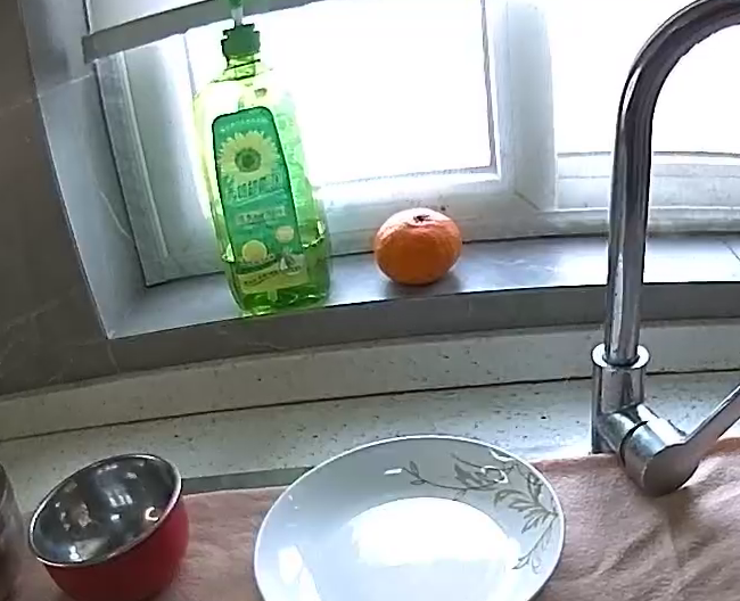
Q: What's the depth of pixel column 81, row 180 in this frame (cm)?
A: Roughly 61.7 cm
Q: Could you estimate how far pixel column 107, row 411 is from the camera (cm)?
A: Roughly 66.1 cm
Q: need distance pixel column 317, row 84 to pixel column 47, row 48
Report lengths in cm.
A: Roughly 26.2 cm
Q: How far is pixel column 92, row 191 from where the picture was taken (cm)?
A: Roughly 63.8 cm
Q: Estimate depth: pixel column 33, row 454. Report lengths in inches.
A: Roughly 25.7 in
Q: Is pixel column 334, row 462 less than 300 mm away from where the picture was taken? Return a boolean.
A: False
